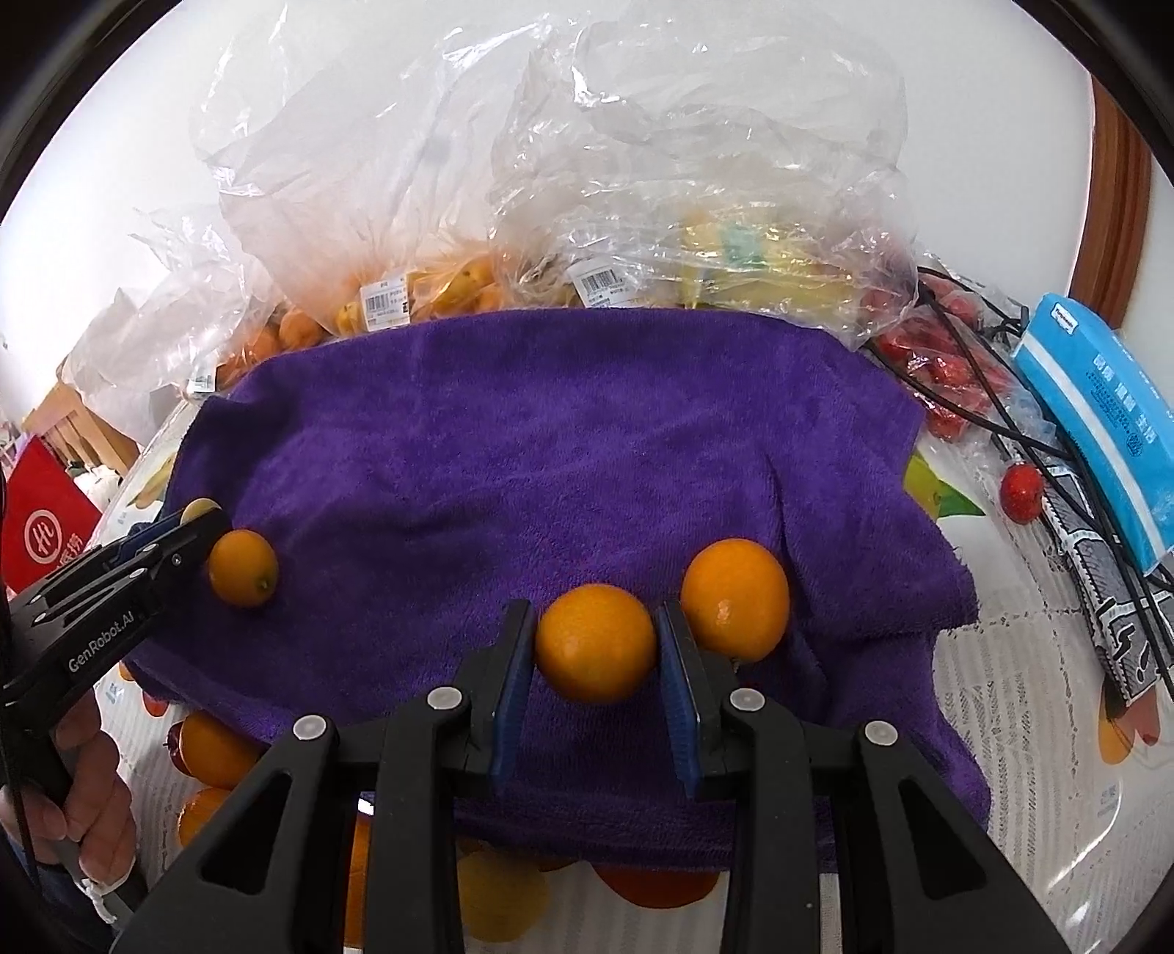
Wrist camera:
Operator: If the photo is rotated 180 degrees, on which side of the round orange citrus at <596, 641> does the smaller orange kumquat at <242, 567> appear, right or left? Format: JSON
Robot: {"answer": "right"}
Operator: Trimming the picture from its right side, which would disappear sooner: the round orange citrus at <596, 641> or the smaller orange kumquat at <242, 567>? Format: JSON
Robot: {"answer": "the round orange citrus"}
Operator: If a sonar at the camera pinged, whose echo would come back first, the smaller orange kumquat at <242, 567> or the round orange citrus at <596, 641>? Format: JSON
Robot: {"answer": "the round orange citrus"}
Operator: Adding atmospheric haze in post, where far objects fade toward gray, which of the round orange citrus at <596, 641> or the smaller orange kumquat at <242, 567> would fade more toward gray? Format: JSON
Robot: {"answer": "the smaller orange kumquat"}
